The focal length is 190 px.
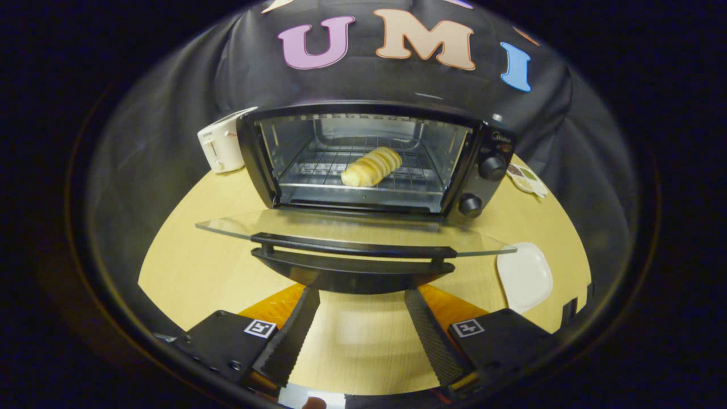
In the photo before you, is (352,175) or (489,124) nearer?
(489,124)

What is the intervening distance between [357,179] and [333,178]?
10.1cm

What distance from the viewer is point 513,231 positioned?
0.286 meters

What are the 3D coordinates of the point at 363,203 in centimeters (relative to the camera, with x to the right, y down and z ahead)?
(-0.7, -1.5, 27.8)

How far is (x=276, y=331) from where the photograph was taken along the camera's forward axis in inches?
2.47

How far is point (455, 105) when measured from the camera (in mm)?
517

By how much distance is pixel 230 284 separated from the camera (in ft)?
0.685

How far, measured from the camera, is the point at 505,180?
0.412 metres

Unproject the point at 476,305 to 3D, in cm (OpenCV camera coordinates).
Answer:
(15.2, 14.9, 19.4)

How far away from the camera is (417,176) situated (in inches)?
12.67

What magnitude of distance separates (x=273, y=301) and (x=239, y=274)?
19.3cm

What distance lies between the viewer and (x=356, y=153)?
394 millimetres

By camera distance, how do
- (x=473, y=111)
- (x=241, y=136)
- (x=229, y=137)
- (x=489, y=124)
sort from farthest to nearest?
(x=473, y=111) → (x=229, y=137) → (x=241, y=136) → (x=489, y=124)

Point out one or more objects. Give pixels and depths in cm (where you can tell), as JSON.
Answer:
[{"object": "wire rack", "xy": [318, 165]}, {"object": "table", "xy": [187, 255]}, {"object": "white toaster", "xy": [221, 147], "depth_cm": 33.7}, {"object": "black toaster oven", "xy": [488, 165], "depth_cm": 18.1}, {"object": "ridged bread roll", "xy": [372, 166], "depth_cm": 24.5}, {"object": "small packet", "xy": [525, 179], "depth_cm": 40.3}]

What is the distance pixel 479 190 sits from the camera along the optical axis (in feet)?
0.731

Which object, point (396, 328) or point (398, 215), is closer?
point (396, 328)

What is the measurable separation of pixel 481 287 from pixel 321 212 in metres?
0.277

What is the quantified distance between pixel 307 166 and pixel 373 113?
20.0cm
